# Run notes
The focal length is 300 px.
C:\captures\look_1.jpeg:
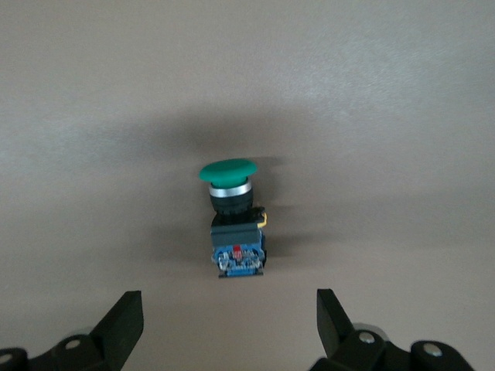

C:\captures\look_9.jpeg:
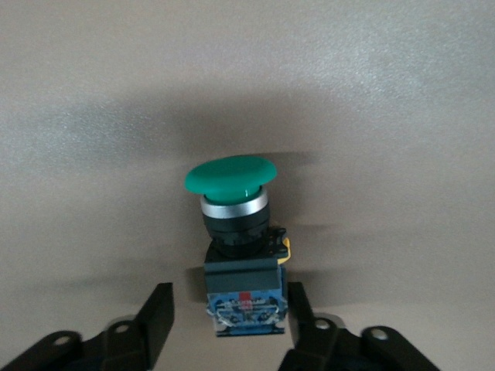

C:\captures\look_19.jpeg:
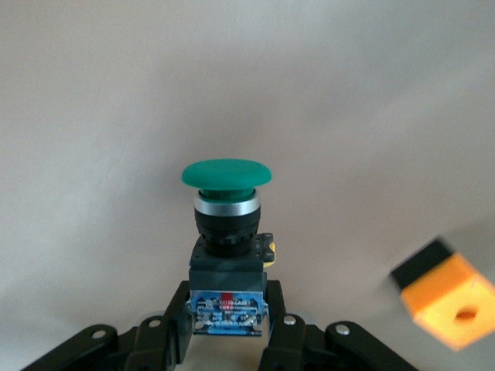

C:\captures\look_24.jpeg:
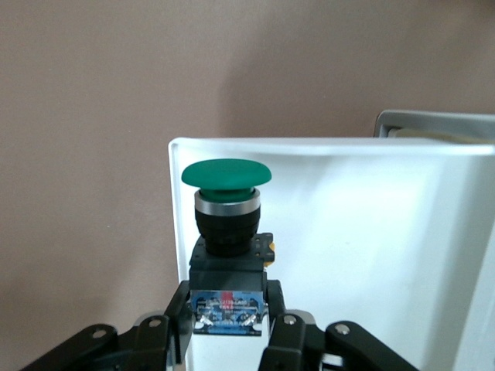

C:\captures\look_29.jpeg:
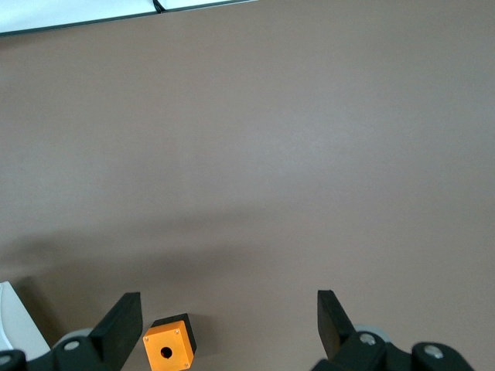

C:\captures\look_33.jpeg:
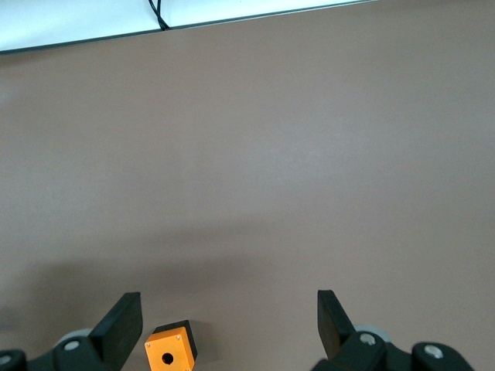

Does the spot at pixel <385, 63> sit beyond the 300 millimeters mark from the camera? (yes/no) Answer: yes
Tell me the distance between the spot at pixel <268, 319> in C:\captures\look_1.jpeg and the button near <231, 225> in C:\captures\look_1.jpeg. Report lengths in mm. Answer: Approximately 102 millimeters.
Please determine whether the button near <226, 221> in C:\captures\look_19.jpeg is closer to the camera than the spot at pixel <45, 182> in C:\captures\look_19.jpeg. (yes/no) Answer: yes
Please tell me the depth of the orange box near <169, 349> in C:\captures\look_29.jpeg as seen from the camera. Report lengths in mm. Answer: The camera is 558 millimeters from the orange box near <169, 349> in C:\captures\look_29.jpeg.
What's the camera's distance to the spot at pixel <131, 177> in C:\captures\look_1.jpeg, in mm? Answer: Looks like 231 millimeters.
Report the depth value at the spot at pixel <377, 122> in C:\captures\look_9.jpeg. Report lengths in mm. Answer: About 133 millimeters from the camera.
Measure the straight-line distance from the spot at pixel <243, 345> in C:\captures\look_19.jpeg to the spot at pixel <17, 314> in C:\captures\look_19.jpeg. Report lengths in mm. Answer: Best guess: 296 millimeters.
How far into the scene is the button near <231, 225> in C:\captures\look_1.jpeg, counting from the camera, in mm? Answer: The camera is 202 millimeters from the button near <231, 225> in C:\captures\look_1.jpeg.
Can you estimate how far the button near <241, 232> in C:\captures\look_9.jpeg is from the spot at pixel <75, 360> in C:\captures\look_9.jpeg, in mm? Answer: Looks like 73 millimeters.
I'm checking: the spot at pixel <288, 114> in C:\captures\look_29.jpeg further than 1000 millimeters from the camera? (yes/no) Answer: no
